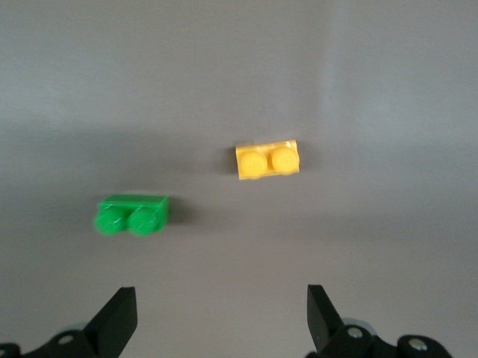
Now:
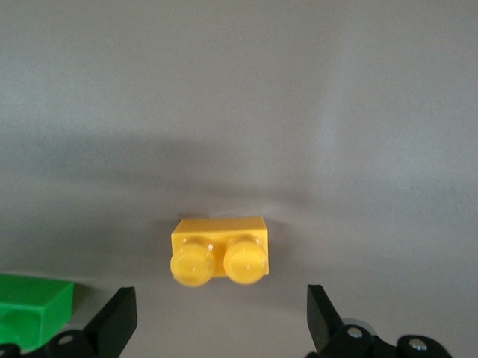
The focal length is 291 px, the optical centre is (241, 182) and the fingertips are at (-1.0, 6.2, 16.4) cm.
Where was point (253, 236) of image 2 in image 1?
[286, 146]
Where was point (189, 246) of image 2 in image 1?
[249, 153]
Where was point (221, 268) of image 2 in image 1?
[271, 165]
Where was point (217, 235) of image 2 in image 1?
[263, 148]
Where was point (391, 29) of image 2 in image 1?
out of view
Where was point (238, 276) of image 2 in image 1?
[282, 168]
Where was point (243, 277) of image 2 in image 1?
[285, 169]
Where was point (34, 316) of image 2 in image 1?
[153, 210]
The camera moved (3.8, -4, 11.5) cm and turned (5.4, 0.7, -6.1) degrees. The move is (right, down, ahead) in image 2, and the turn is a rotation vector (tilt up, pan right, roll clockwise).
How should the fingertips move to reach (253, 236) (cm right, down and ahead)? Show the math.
Same point in image 1: (286, 146)
Lens distortion: small
Corrected for the turn = (286, 146) rotated by (-5.4, -0.7, 6.1) degrees = (284, 178)
Disparity in y = 178 - 236 = -58 px
Pixels from centre = 178 - 182 = -4 px
Depth = (focal length * move down - pixels from centre * move ahead) / disparity = (291 * (-4) - (-4) * 11.5) / (-58) = (-1164 - (-46)) / (-58) = -1118 / (-58) = 19.3 cm
Right of the camera = (x - centre x) * depth / focal length = (253 - 241) * 19.3 / 291 = 0.8 cm
Down from the camera = (y - centre y) * depth / focal length = (236 - 182) * 19.3 / 291 = 3.6 cm
From the fingertips = (right, down, depth) - fingertips = (0.8, 3.6, 19.3) - (-1.0, 6.2, 16.4) = (1.8, -2.6, 2.9) cm
Between the fingers? no
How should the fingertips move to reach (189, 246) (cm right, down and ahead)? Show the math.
Same point in image 1: (249, 153)
Lens distortion: small
Corrected for the turn = (249, 153) rotated by (-5.4, -0.7, 6.1) degrees = (247, 181)
Disparity in y = 181 - 246 = -65 px
Pixels from centre = 181 - 182 = -1 px
Depth = (focal length * move down - pixels from centre * move ahead) / disparity = (291 * (-4) - (-1) * 11.5) / (-65) = (-1164 - (-11.5)) / (-65) = -1152.5 / (-65) = 17.7 cm
Right of the camera = (x - centre x) * depth / focal length = (189 - 241) * 17.7 / 291 = -3.2 cm
Down from the camera = (y - centre y) * depth / focal length = (246 - 182) * 17.7 / 291 = 3.9 cm
From the fingertips = (right, down, depth) - fingertips = (-3.2, 3.9, 17.7) - (-1.0, 6.2, 16.4) = (-2.2, -2.3, 1.3) cm
Between the fingers? no
